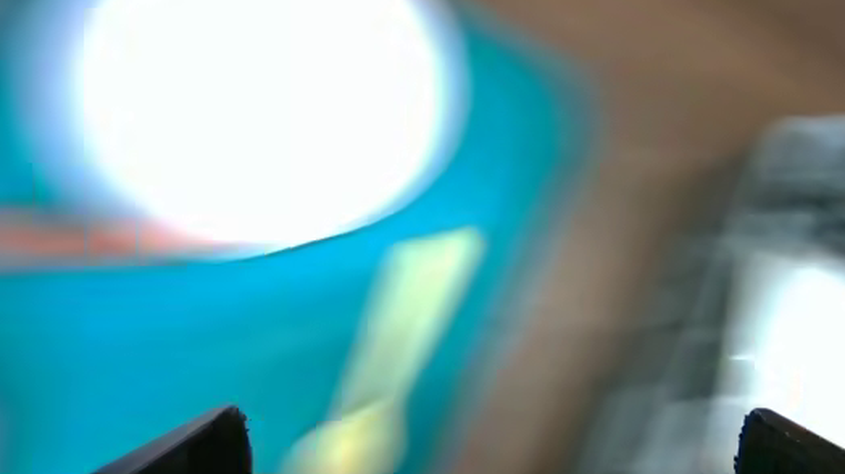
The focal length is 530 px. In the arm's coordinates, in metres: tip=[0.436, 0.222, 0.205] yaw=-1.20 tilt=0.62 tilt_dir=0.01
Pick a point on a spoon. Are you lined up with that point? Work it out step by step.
Spoon: pixel (376, 392)
Going straight down, the gripper lands at: (405, 359)
Gap right in the picture ≈ -0.015 m
Gap up in the picture ≈ -0.018 m
Picture right, in the arm's axes = (cos(yaw), sin(yaw)) = (cos(-1.20), sin(-1.20)) = (0.362, -0.932)
Picture up, in the arm's axes = (-sin(yaw), cos(yaw)) = (0.932, 0.362)
Move = gap right · picture right + gap up · picture up = -0.015 · (0.362, -0.932) + (-0.018) · (0.932, 0.362) = (-0.022, 0.007) m
Target = tip + move = (0.436, 0.222) + (-0.022, 0.007) = (0.414, 0.229) m
Distance to move = √((-0.022)² + 0.007²) = 0.023 m
Lined up (within 0.02 m)? 0.023 ≥ 0.02, so no
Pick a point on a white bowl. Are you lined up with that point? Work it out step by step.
White bowl: pixel (820, 344)
Going straight down, the gripper lands at: (405, 359)
Gap right in the picture ≈ 0.262 m
Gap up in the picture ≈ 0.006 m
Picture right, in the arm's axes = (cos(yaw), sin(yaw)) = (cos(-1.20), sin(-1.20)) = (0.362, -0.932)
Picture up, in the arm's axes = (-sin(yaw), cos(yaw)) = (0.932, 0.362)
Move = gap right · picture right + gap up · picture up = 0.262 · (0.362, -0.932) + 0.006 · (0.932, 0.362) = (0.100, -0.242) m
Target = tip + move = (0.436, 0.222) + (0.100, -0.242) = (0.536, -0.020) m
Distance to move = √(0.100² + (-0.242)²) = 0.262 m
Lined up (within 0.02 m)? 0.262 ≥ 0.02, so no
